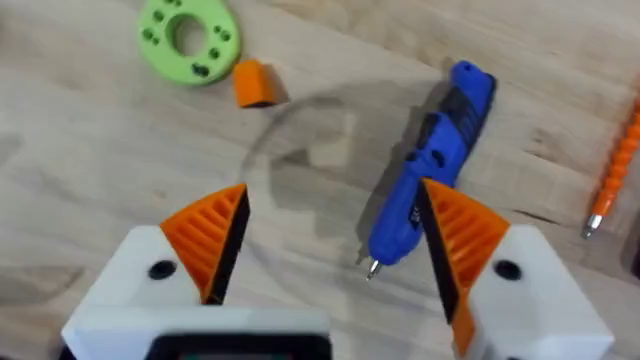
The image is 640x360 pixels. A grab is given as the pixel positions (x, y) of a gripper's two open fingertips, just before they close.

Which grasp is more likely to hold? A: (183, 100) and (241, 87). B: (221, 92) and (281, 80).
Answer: B

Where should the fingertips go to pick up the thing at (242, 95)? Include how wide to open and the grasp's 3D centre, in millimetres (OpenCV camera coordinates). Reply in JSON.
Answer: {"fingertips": [[225, 89], [276, 78]], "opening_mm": 43, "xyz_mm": [-60, -74, 298]}

